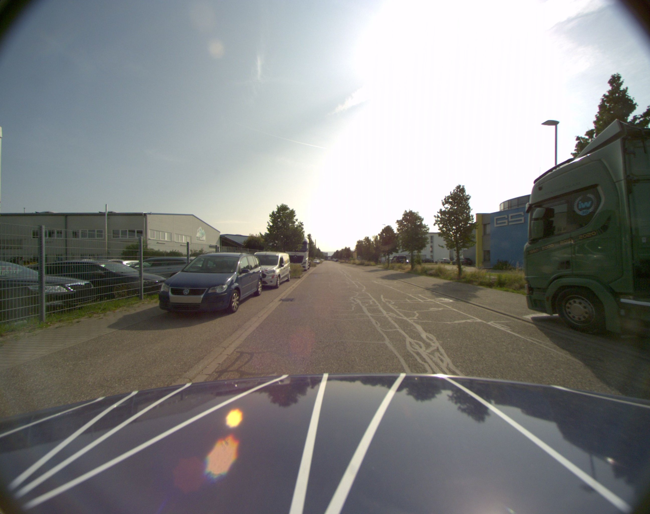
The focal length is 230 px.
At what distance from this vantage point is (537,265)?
17.8 ft

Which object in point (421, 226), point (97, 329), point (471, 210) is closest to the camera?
point (97, 329)

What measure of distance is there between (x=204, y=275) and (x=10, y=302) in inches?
154

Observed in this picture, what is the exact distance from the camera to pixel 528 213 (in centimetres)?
572

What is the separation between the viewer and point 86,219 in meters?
28.9

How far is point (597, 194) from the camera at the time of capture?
4155mm

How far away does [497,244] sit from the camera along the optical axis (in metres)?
27.2

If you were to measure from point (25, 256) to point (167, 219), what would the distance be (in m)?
33.2

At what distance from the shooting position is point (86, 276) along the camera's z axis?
5.62 metres

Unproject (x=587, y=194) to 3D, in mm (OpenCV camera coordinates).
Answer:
(4936, -1227, 4309)

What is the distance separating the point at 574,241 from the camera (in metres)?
4.52

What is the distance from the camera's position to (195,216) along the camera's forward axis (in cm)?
3967

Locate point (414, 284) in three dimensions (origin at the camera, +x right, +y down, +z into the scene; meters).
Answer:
(5.33, 1.49, 13.71)

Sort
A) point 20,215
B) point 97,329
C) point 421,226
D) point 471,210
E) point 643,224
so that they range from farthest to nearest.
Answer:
1. point 20,215
2. point 421,226
3. point 471,210
4. point 97,329
5. point 643,224

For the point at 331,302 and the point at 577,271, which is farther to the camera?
the point at 331,302

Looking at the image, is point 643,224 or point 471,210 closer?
point 643,224

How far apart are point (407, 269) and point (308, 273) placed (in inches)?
390

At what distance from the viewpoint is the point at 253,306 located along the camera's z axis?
769 centimetres

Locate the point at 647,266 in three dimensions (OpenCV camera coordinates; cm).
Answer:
(524, 11, 373)

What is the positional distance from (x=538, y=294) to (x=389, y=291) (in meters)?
6.01

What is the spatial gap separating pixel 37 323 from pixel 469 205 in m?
18.6

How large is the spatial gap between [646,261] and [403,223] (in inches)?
732

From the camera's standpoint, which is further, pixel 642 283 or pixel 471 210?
pixel 471 210
